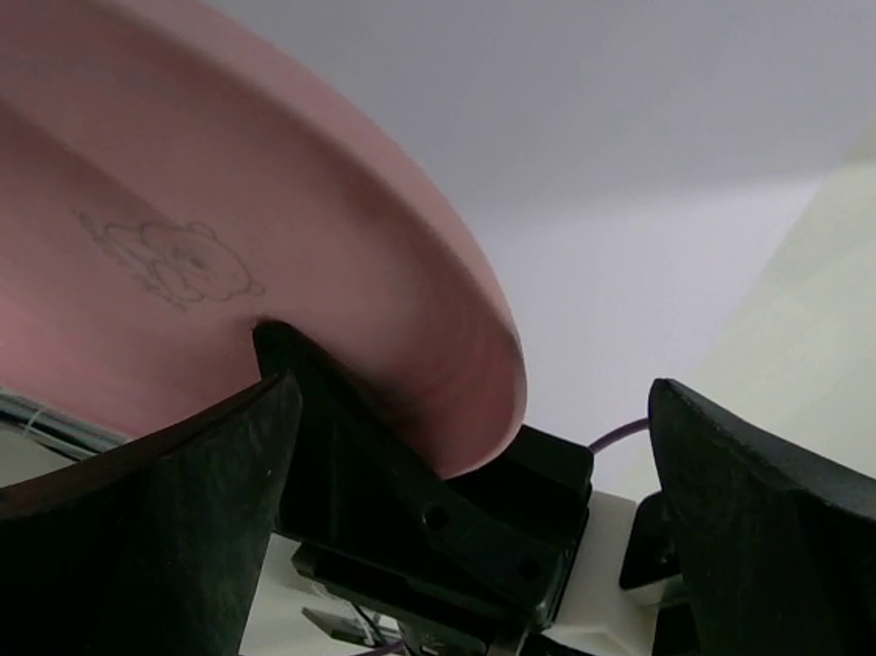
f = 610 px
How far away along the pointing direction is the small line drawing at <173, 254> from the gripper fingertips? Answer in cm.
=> 3.5 centimetres forward.
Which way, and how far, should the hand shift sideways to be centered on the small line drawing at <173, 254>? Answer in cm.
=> Should be 8.3 centimetres to the left.
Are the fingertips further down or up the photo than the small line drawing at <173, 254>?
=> The fingertips are further down in the photo.
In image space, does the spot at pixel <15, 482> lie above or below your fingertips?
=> The spot at pixel <15, 482> appears below the fingertips in the image.
